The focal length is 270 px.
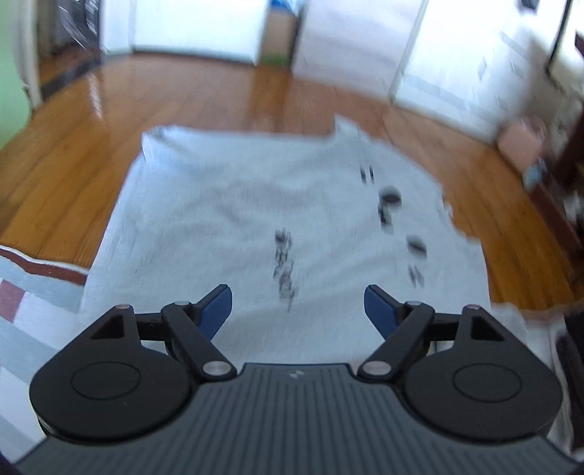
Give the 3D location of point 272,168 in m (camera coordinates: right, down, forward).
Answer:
(-0.042, -0.131, 0.514)

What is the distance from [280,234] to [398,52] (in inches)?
37.11

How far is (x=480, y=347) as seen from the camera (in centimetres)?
6.2

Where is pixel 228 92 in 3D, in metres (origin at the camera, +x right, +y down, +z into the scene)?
(-0.203, -0.446, 0.747)

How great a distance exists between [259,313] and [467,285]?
37.3cm

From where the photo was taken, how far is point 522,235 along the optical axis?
621mm

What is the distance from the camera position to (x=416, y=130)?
35.03 inches

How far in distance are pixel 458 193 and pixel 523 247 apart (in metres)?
0.265

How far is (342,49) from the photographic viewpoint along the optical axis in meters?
0.855

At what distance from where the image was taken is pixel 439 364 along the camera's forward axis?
59mm

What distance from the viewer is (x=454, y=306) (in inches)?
15.15

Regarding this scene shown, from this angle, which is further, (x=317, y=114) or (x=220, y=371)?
(x=317, y=114)

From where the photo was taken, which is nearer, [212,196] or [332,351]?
[332,351]

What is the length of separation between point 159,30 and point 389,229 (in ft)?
3.992

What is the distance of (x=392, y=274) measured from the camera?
40.1cm

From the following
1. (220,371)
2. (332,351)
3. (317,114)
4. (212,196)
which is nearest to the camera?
(220,371)

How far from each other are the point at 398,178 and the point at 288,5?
0.868 m

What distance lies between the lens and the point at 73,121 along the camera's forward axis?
1.685 ft

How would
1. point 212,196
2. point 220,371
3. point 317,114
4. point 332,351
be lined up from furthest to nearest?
point 317,114, point 212,196, point 332,351, point 220,371

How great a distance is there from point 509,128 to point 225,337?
4.854 ft

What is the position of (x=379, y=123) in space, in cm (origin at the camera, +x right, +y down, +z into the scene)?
(28.7, -38.0, 83.1)

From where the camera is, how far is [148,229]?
0.359 metres

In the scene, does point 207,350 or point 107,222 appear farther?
point 107,222
